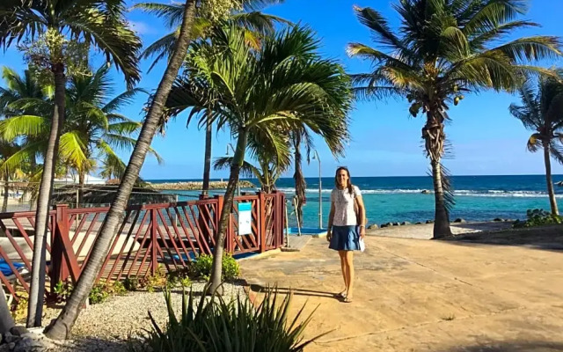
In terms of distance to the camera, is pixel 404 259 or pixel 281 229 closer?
pixel 404 259

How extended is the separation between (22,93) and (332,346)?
22.7 meters

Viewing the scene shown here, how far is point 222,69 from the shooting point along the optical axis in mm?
5449

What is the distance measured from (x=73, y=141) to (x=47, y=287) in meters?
8.98

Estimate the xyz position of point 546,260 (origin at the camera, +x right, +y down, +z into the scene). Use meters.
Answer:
(4.76, 1.51, 8.05)

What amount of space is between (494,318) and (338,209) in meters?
2.12

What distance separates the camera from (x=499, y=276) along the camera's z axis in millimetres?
6785

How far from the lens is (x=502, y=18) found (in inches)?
572

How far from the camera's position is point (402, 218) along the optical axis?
35.8 m

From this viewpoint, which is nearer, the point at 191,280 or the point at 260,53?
the point at 260,53

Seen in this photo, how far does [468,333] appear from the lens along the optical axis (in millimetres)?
4352

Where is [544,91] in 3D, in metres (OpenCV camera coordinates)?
(12.99, -4.20, 22.20)

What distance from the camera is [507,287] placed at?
20.1ft

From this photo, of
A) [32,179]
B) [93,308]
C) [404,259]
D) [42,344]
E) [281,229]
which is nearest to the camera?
[42,344]

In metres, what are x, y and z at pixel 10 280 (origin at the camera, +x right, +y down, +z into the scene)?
(-3.64, 1.40, 6.02)

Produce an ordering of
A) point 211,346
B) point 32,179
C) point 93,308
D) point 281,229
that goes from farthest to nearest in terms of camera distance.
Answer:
point 32,179 > point 281,229 > point 93,308 > point 211,346

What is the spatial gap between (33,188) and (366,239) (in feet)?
34.9

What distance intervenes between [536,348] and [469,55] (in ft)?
40.2

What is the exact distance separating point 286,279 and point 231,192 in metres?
1.79

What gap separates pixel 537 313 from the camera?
4941 millimetres

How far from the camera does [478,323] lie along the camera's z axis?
4660 mm

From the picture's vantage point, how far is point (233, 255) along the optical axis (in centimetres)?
867
